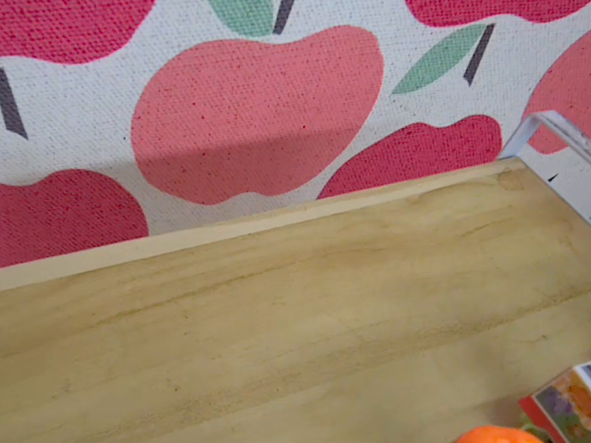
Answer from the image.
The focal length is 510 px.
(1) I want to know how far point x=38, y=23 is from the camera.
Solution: 0.258 m
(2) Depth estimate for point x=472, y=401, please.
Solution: 0.190 m
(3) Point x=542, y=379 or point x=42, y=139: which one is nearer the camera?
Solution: point x=542, y=379
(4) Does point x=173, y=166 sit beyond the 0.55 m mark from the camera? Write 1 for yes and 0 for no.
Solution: 0
